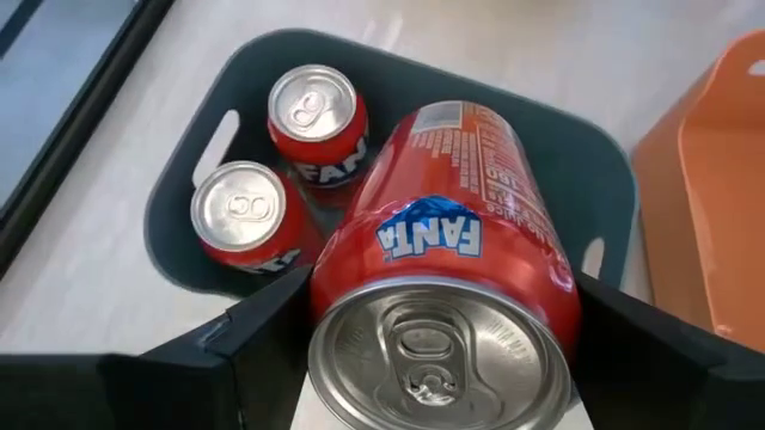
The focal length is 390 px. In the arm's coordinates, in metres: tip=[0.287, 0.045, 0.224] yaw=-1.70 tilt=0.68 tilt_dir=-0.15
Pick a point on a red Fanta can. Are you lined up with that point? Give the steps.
Red Fanta can: at (454, 227)
Going straight down, the gripper lands at: (421, 286)
Offset right in the image ≈ 0.004 m
Offset up in the image ≈ 0.007 m
Image right, in the arm's axes = (cos(yaw), sin(yaw)) = (cos(-1.70), sin(-1.70)) = (-0.129, -0.992)
Image up, in the arm's axes = (-sin(yaw), cos(yaw)) = (0.992, -0.129)
Move = offset right × image right + offset up × image up = 0.004 × (-0.129, -0.992) + 0.007 × (0.992, -0.129) = (0.006, -0.005) m
Target = tip + move = (0.287, 0.045) + (0.006, -0.005) = (0.293, 0.040) m
Distance to move = √(0.006² + (-0.005)²) = 0.008 m
Lined up (within 0.02 m)? 0.008 < 0.02, so yes
